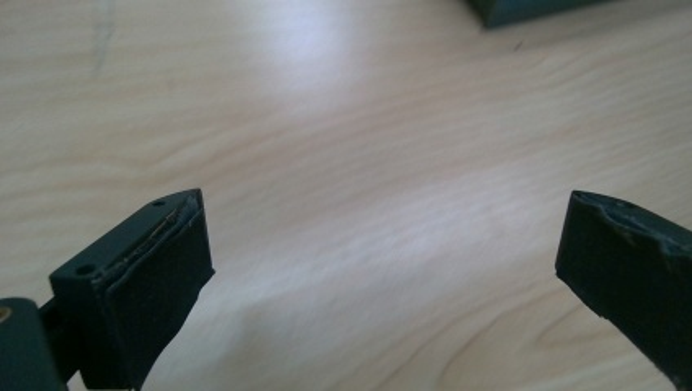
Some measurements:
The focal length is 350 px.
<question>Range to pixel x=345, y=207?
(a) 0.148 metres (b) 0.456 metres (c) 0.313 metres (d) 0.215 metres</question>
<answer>(a)</answer>
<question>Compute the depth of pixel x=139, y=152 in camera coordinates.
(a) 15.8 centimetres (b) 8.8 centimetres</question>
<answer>(a)</answer>
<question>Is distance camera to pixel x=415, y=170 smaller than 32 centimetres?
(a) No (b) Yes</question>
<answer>(b)</answer>
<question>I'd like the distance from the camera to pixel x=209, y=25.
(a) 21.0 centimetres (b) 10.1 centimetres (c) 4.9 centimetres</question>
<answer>(a)</answer>
